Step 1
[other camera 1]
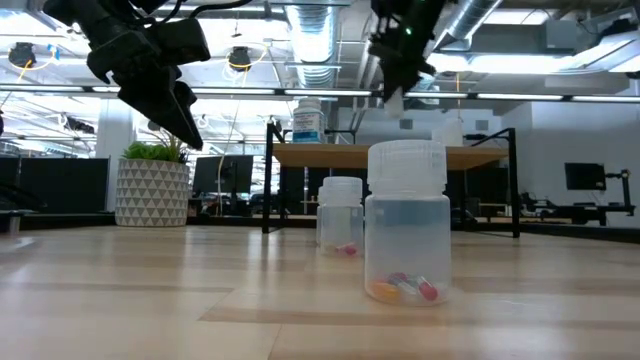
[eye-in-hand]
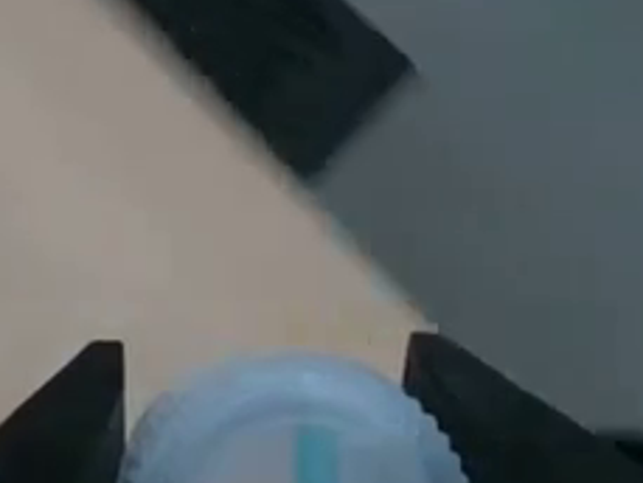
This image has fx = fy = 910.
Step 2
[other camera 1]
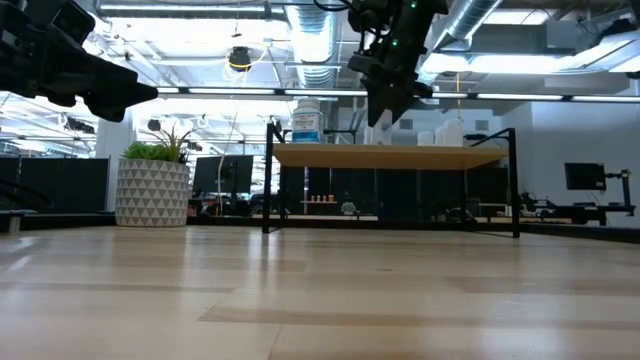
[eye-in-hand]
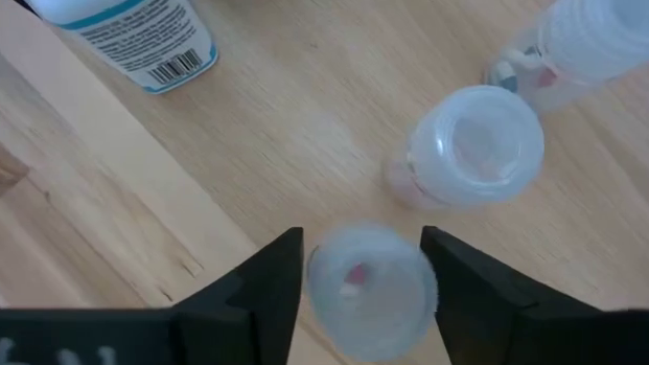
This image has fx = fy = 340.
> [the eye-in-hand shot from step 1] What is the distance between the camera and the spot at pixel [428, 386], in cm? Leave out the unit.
9
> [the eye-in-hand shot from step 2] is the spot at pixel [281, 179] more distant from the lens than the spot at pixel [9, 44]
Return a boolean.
false
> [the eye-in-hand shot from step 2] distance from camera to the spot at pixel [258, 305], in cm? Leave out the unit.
6
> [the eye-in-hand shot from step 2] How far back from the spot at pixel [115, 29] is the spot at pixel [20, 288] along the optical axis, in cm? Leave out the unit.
18
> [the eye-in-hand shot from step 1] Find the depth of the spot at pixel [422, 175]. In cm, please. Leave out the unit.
131
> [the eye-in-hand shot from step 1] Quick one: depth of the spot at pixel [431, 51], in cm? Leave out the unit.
136
